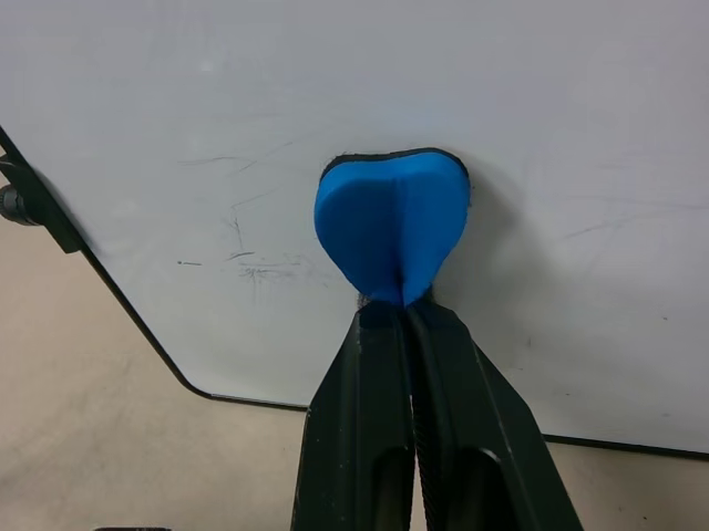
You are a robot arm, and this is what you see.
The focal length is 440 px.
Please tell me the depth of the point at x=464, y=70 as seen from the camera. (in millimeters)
~74 mm

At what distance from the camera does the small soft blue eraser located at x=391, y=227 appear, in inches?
~3.2 in

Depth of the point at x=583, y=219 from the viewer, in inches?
~3.5 in

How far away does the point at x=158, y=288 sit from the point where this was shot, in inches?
~5.3 in

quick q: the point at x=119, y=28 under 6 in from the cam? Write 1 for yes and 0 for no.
1

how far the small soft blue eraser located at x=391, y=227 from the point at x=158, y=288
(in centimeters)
~8.7 cm

